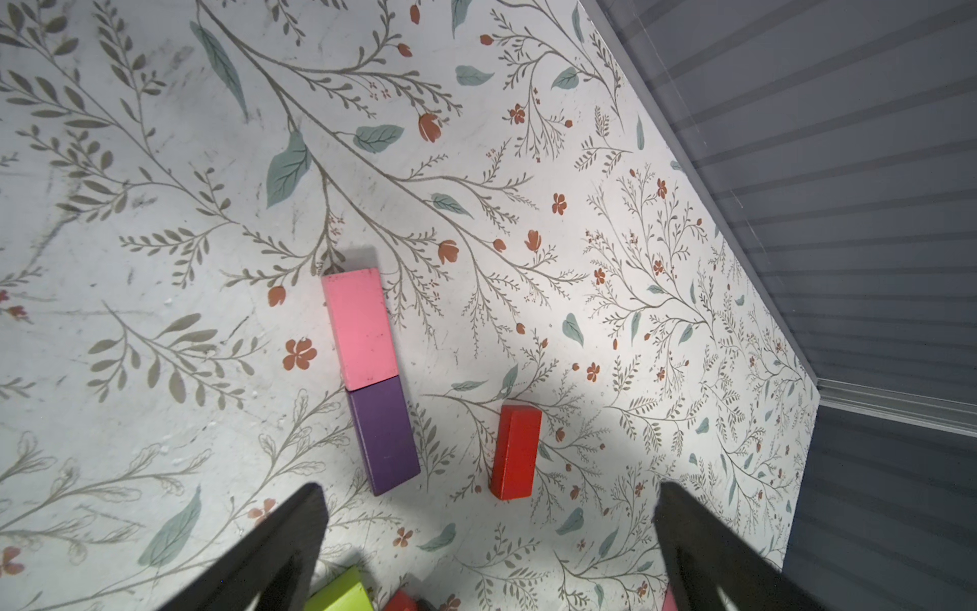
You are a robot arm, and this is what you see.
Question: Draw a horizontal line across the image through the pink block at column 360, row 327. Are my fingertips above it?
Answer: no

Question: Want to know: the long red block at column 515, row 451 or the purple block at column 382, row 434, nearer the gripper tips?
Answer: purple block

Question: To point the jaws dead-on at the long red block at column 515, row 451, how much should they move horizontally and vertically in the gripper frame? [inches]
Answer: 0.8 to the right, then 4.4 down

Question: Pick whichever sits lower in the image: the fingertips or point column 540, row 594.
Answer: point column 540, row 594

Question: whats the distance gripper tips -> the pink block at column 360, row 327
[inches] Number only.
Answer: 4.8

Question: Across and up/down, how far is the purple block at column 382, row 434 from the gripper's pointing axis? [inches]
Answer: 2.3 to the left, then 2.4 down

